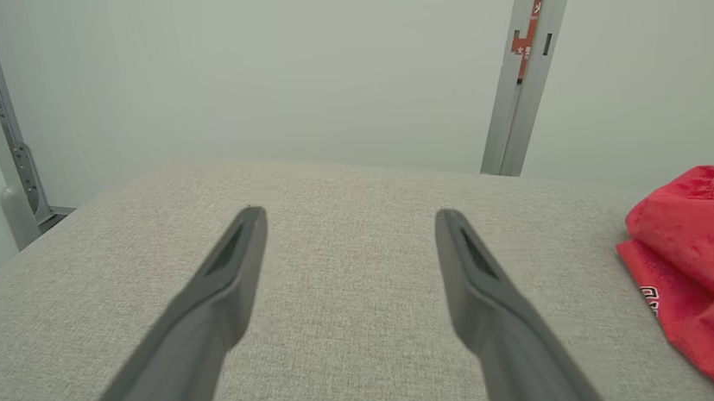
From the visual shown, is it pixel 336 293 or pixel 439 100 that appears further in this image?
pixel 439 100

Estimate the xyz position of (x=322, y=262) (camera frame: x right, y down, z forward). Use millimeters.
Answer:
(-27, 48, 325)

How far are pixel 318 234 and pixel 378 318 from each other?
10.5 centimetres

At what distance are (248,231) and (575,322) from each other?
0.869ft

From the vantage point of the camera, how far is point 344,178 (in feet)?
1.52

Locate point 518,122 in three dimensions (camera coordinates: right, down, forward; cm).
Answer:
(28.8, -13.9, 77.0)

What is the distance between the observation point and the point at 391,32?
0.71 m

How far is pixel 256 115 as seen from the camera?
79.2 centimetres

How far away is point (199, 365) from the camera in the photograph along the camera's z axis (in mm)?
69

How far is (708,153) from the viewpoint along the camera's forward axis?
0.77 m

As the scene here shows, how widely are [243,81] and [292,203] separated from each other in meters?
0.44

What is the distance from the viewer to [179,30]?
2.373ft

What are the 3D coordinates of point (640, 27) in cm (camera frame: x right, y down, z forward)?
(44.9, -27.6, 68.0)

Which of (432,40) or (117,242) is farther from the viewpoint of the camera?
(432,40)

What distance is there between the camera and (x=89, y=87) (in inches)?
30.81

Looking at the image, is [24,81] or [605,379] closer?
[605,379]

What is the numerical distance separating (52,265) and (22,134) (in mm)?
720

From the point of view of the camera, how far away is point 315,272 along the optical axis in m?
0.32

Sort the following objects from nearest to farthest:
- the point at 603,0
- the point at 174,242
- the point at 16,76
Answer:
the point at 174,242
the point at 603,0
the point at 16,76

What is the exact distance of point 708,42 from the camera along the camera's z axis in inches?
26.92

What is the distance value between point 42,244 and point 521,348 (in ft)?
1.40

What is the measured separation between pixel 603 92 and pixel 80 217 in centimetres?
79.4

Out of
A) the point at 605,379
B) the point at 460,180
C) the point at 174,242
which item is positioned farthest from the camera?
the point at 460,180
